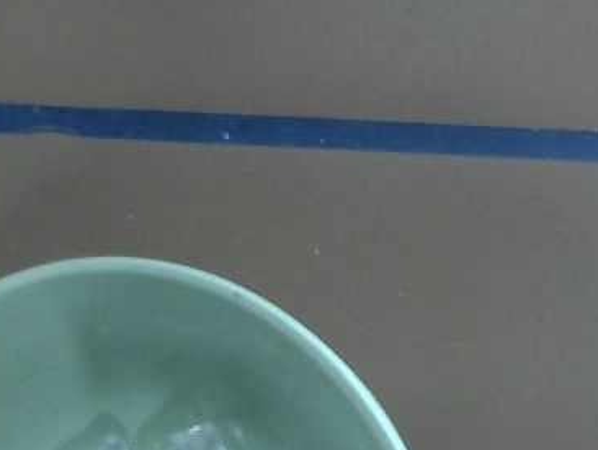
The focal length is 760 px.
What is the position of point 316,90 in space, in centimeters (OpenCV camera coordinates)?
(0.5, -4.3, 24.0)

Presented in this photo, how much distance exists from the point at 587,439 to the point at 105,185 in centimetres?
16.8

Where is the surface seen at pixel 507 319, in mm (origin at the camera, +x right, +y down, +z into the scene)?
(65, 30, 232)

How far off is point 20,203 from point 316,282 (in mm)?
95

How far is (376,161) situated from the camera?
0.778 ft

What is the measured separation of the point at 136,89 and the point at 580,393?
16.8cm

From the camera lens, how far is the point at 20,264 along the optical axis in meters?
0.244

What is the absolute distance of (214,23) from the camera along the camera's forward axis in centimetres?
24.3

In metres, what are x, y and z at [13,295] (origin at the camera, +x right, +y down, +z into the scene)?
(-0.069, 0.017, 0.195)

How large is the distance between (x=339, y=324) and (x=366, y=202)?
0.039 metres

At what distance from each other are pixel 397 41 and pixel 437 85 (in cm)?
1.9

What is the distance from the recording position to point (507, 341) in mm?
232

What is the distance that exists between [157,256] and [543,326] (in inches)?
4.79

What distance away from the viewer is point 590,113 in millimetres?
233

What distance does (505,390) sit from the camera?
0.758 ft

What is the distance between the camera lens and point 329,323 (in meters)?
0.236

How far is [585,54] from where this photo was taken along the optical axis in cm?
23.4

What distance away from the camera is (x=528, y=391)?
0.231 metres
